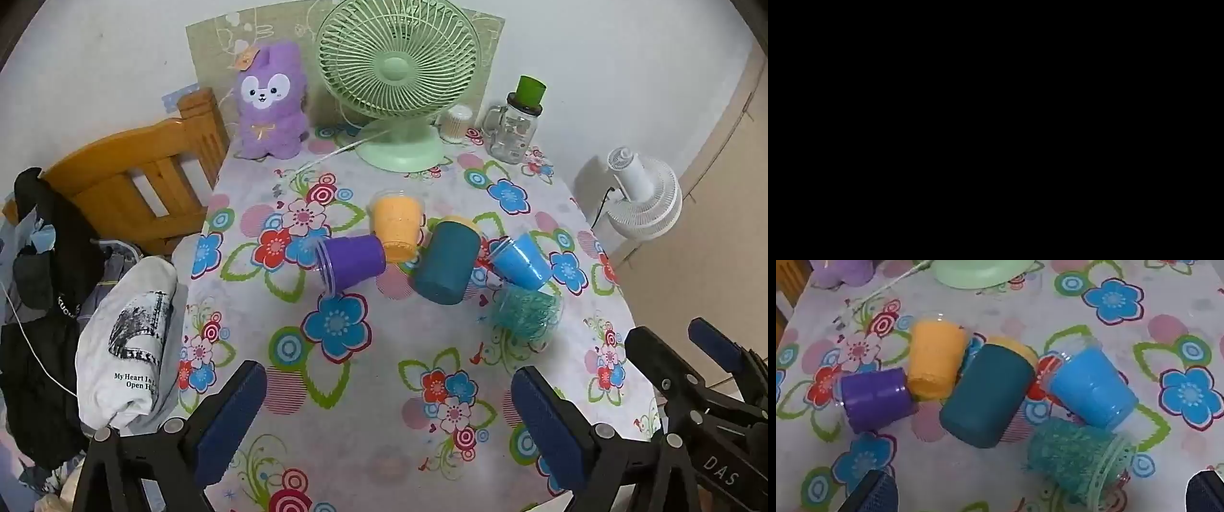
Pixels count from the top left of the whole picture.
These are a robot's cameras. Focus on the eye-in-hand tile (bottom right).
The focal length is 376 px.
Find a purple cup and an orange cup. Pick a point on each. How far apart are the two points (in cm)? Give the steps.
Purple cup: at (875, 399), depth ≈ 36.7 cm
Orange cup: at (935, 358), depth ≈ 39.4 cm
Gap in the image plane ≈ 7.5 cm
Depth gap = 39.4 - 36.7 = 2.7 cm
Straight-line distance = √(gap in the image plane² + depth gap²) = √(7.5² + 2.7²) = 8.0 cm
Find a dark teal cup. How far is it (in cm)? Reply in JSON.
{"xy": [987, 396], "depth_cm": 36.1}
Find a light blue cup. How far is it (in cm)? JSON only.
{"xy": [1093, 388], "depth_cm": 35.3}
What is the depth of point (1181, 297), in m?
0.496
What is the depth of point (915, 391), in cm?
41.2
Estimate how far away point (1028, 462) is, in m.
0.369
